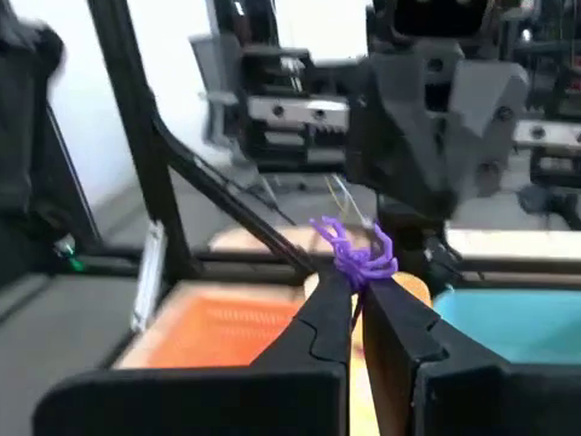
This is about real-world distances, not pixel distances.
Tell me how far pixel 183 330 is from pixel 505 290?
1.407 ft

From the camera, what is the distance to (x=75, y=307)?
78.66 inches

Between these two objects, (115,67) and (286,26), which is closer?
(115,67)

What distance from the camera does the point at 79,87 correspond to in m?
2.693

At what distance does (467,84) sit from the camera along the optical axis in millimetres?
153

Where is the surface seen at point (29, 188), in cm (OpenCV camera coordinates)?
(-40.1, -4.6, 64.0)

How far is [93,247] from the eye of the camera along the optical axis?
2.395ft

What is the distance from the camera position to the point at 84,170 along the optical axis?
2.866 meters

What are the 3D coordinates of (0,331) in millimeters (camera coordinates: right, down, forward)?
(-1318, 517, 1901)

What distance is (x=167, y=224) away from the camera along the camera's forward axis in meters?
0.598

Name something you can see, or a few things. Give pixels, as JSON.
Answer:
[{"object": "small purple Halloween decoration", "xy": [352, 256]}]

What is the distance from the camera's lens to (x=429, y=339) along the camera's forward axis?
0.064 metres

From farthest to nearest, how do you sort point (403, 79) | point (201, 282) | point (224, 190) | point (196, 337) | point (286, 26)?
1. point (286, 26)
2. point (201, 282)
3. point (224, 190)
4. point (196, 337)
5. point (403, 79)

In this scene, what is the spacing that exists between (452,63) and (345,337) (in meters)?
0.139

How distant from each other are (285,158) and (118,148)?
3.292 meters

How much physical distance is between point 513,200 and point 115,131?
2.930 meters

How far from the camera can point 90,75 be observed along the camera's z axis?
2759mm

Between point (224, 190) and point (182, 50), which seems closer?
point (224, 190)
